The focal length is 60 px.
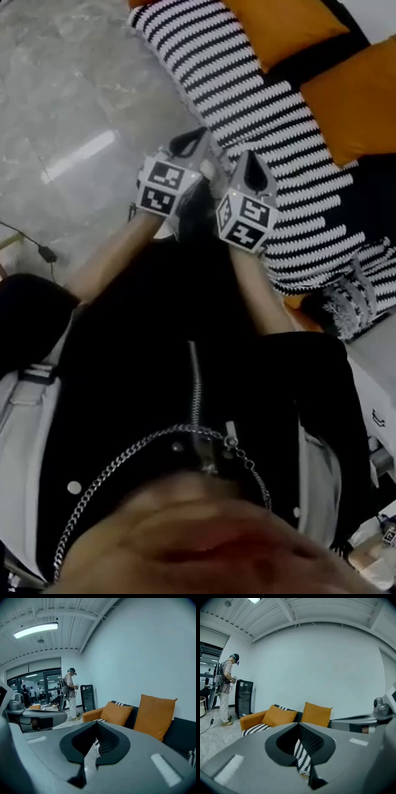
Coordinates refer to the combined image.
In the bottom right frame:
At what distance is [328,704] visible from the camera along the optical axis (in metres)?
0.858

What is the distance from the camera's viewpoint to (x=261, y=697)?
1384mm

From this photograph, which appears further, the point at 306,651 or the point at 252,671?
the point at 252,671

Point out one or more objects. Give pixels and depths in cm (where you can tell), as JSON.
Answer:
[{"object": "pillows", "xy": [279, 716], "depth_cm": 84.3}, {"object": "black cabinet", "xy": [244, 698]}]

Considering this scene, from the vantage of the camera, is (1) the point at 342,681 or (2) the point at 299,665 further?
(2) the point at 299,665

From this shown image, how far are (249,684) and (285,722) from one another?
1426 millimetres

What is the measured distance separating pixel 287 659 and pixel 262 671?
823mm

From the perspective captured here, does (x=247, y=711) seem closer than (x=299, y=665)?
No

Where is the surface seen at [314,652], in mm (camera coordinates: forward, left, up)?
(925, -304, 824)

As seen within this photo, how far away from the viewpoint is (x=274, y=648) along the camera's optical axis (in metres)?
1.266

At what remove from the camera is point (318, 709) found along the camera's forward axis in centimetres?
75.9

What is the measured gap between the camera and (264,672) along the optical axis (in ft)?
4.418

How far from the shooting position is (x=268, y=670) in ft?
4.258

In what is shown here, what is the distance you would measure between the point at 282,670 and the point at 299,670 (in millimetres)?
376

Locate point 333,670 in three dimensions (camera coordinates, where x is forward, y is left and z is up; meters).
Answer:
(0.823, -0.581, 0.427)

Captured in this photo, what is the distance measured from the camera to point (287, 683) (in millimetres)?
1104

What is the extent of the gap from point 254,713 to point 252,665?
5.853 ft

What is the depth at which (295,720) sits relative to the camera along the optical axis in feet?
3.031
